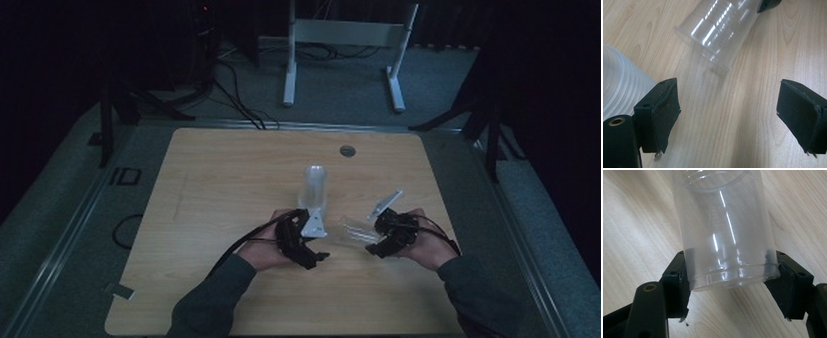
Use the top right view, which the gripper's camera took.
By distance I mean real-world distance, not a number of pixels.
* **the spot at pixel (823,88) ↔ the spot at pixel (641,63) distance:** 0.241 metres
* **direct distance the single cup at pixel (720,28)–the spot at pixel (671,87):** 0.092 metres
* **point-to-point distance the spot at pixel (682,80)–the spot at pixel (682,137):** 0.072 metres
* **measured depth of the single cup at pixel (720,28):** 0.155 metres
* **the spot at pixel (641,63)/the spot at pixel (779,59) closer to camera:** the spot at pixel (779,59)
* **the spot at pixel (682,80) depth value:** 0.201 metres
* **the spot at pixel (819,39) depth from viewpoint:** 0.193 metres
